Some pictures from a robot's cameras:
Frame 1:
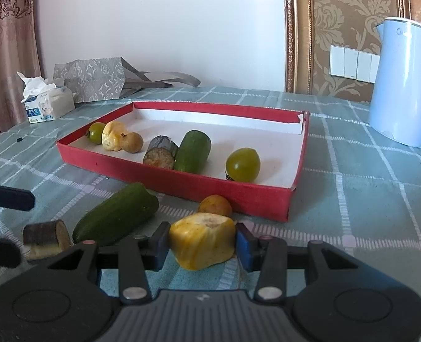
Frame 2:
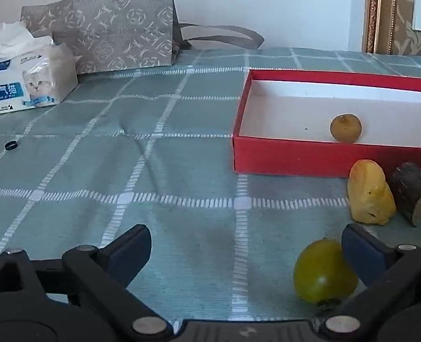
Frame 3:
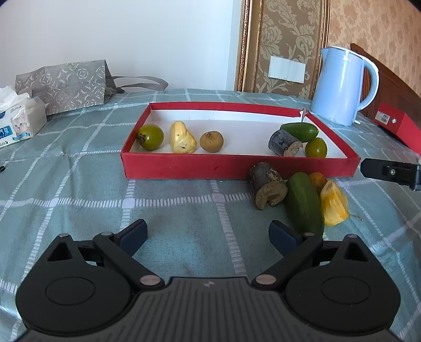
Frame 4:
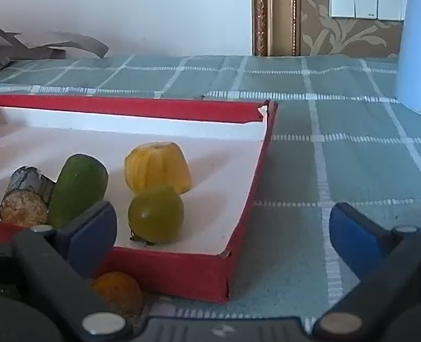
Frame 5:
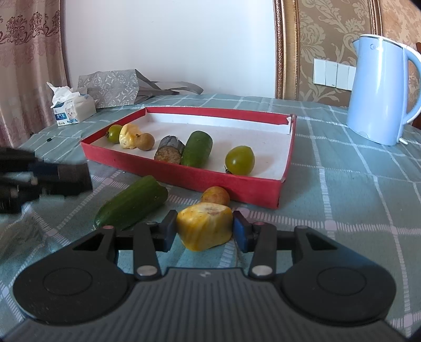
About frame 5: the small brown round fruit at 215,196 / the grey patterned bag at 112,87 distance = 23 inches
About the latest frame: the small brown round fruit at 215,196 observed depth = 7 inches
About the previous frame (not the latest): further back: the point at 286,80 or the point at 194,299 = the point at 286,80
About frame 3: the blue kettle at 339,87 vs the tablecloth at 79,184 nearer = the tablecloth
